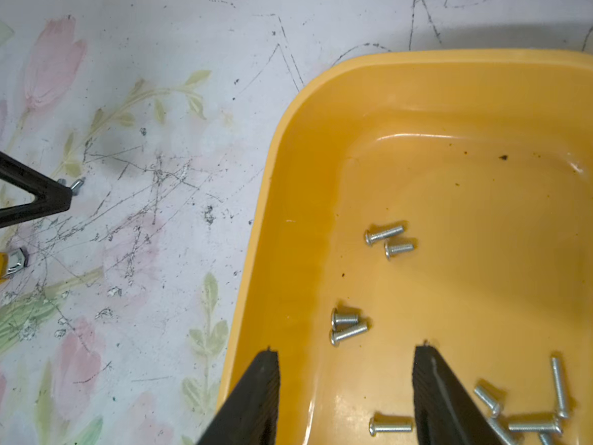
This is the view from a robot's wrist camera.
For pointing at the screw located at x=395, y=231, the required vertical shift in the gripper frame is down.
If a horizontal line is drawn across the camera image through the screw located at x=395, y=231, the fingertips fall below it.
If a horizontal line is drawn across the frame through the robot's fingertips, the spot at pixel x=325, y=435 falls below it.
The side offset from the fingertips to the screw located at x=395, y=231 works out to 3.0cm to the right.
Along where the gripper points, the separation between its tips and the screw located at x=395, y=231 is 9.8cm.
